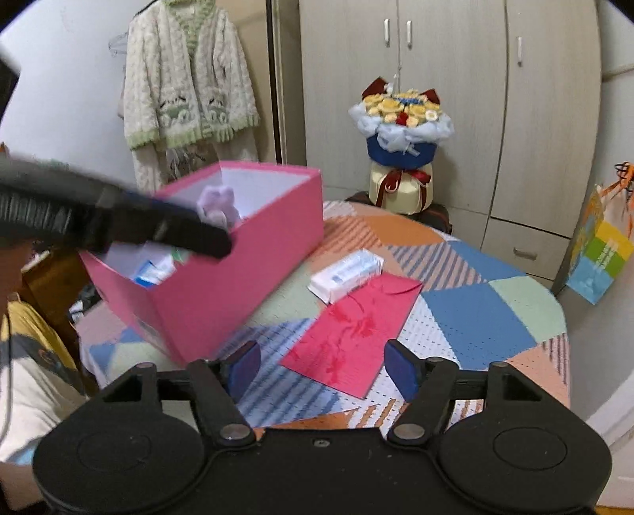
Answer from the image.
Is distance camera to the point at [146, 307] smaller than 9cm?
No.
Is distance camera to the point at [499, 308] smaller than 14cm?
No.
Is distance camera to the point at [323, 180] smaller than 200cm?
Yes.
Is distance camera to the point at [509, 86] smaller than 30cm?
No.
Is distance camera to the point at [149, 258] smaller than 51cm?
Yes.
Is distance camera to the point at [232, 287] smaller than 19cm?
No.
